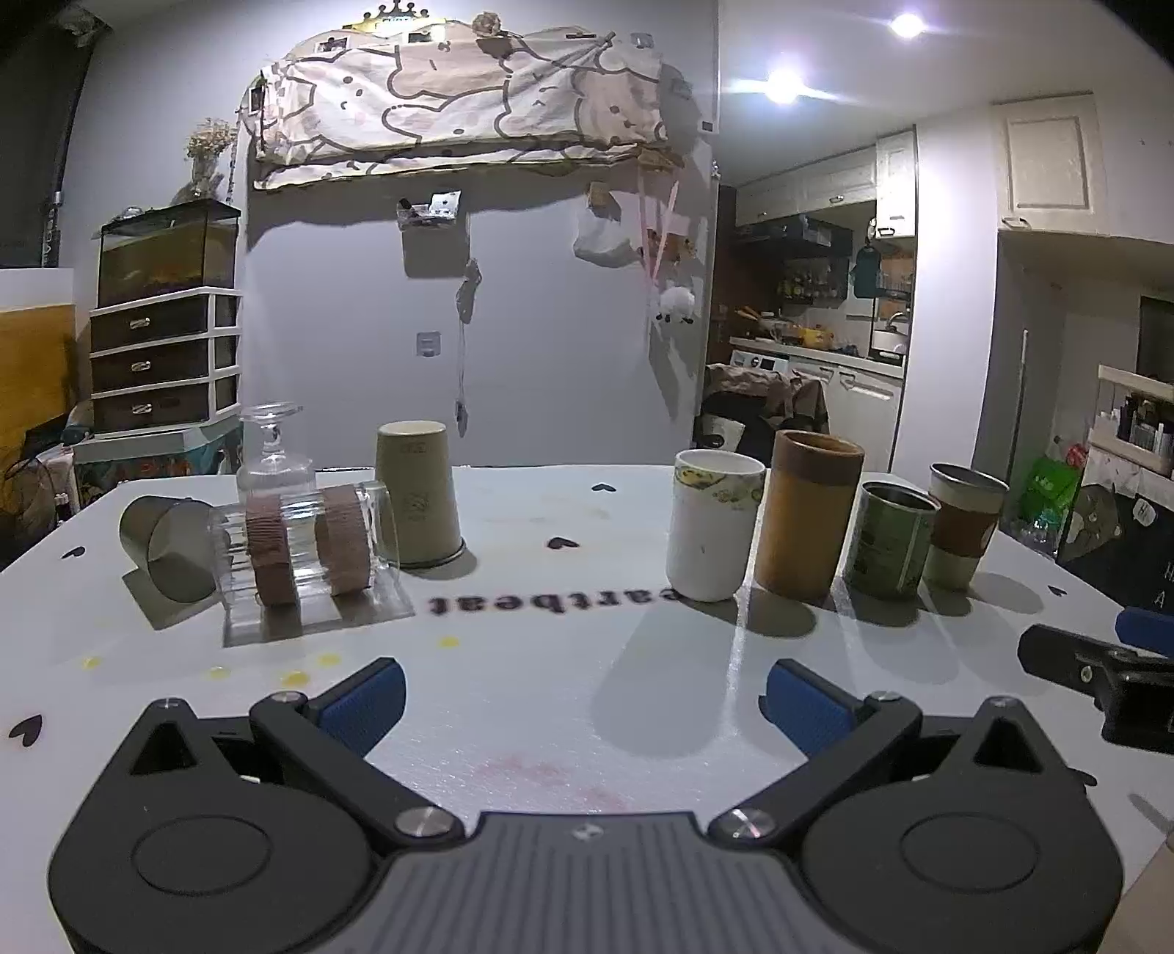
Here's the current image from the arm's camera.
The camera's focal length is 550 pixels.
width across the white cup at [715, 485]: 5.9 centimeters
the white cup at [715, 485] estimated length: 11.0 centimeters
